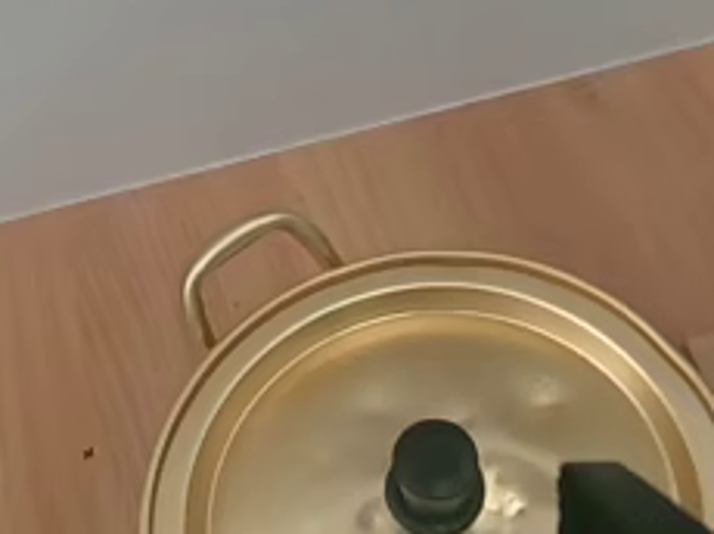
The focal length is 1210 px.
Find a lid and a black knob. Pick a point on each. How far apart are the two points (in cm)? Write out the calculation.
Lid: pixel (352, 473), depth: about 34.6 cm
Black knob: pixel (436, 488), depth: about 31.7 cm
Difference in the image plane: about 2.2 cm
Depth difference = 34.6 - 31.7 = 2.9 cm
Total distance = sqrt(difference in the image plane^2 + depth difference^2) = sqrt(2.2^2 + 2.9^2) = 3.6 cm
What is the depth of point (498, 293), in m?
0.380
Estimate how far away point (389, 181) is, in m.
0.504
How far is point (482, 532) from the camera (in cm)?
33.3
